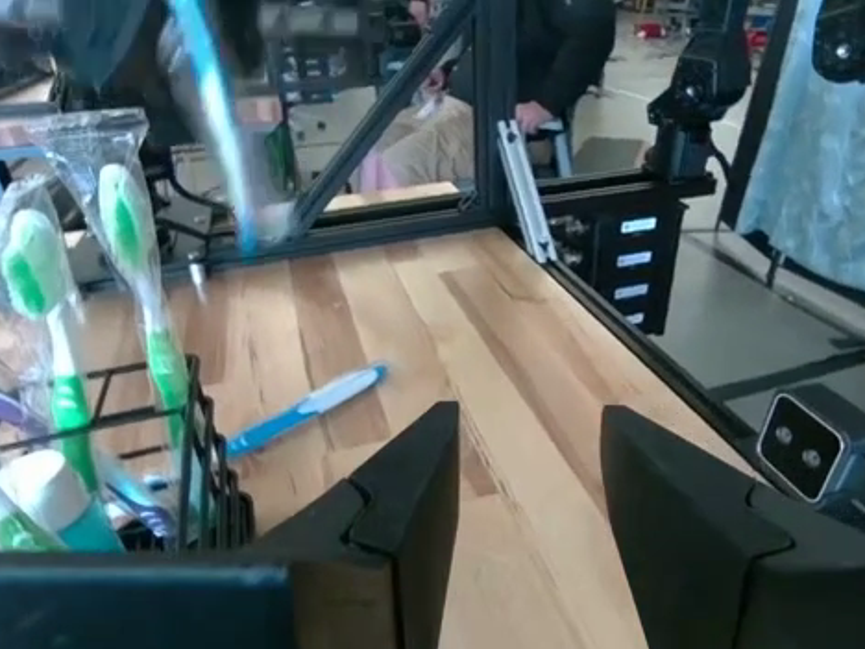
Q: To get my fingers lined up with the green toothbrush at (34,259), which way and how far do I move sideways? Roughly is fine. Write numbers in words.
A: One hundred thirty-three millimetres left
Q: Looking through the gripper camera, what's the vertical distance between the gripper's aim line and the green toothbrush at (34,259)? Roughly is fine. Write numbers in words.
A: Nineteen millimetres up
Q: would 100 millimetres of forward travel leave the gripper short of the green toothbrush at (34,259)
Return a boolean.
A: False
